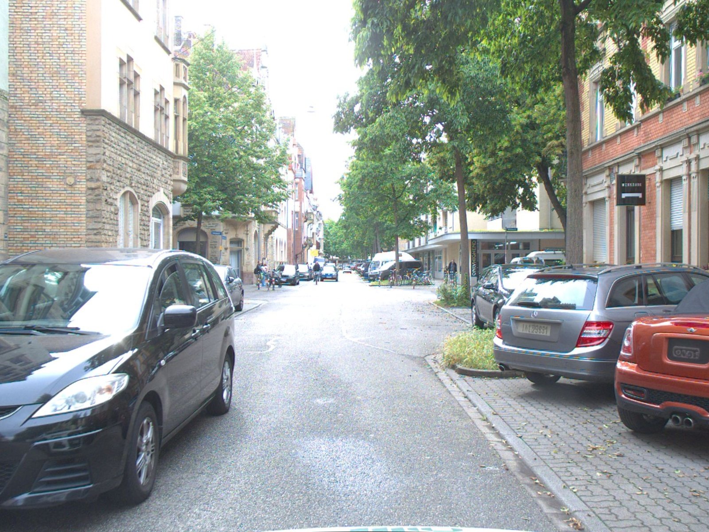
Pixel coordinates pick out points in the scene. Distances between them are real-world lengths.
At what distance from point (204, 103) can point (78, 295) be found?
3312 cm

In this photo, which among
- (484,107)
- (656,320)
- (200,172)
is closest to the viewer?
(656,320)

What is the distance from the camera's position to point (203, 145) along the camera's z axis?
3853cm

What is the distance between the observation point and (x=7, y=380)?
13.1 feet

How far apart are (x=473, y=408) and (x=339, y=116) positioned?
19.7 meters

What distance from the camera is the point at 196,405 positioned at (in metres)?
6.21

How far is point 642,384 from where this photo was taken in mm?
5924

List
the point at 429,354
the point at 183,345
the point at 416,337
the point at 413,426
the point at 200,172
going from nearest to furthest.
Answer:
1. the point at 183,345
2. the point at 413,426
3. the point at 429,354
4. the point at 416,337
5. the point at 200,172

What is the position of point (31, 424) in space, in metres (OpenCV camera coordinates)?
(-1.82, 0.85, 4.08)

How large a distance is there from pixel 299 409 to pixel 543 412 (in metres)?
2.52

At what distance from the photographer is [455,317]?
20.1 m

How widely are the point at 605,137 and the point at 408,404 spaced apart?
17.1 m

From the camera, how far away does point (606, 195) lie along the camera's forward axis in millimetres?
22346

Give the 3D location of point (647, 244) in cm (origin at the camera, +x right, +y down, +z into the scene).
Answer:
(787, -55, 1906)

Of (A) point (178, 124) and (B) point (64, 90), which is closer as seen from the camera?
(B) point (64, 90)

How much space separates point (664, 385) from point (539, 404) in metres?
2.07

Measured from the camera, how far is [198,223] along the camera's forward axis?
134 feet

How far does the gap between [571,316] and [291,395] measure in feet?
10.7

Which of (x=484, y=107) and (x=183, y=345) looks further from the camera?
(x=484, y=107)

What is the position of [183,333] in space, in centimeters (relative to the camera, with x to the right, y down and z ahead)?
(-132, 49, 553)

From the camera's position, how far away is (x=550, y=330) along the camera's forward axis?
779 centimetres

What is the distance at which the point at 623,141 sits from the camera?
2106cm

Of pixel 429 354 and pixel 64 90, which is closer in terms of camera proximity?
pixel 429 354
